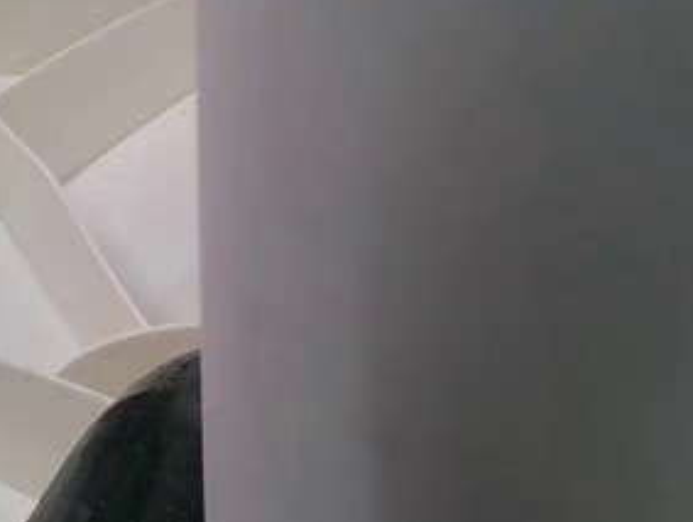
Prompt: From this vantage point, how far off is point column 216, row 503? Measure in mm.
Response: From the lens, point column 216, row 503 is about 60 mm away.

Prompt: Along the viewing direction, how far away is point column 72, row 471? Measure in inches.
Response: Point column 72, row 471 has a depth from the camera of 2.7 in.

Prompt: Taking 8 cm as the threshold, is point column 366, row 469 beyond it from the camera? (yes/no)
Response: No

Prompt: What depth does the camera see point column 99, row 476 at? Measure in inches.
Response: Point column 99, row 476 has a depth from the camera of 2.6 in.

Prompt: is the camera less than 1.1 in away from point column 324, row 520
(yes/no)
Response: No

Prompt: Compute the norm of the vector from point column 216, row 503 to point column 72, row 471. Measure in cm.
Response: The 3D distance between point column 216, row 503 and point column 72, row 471 comes to 1.3 cm.

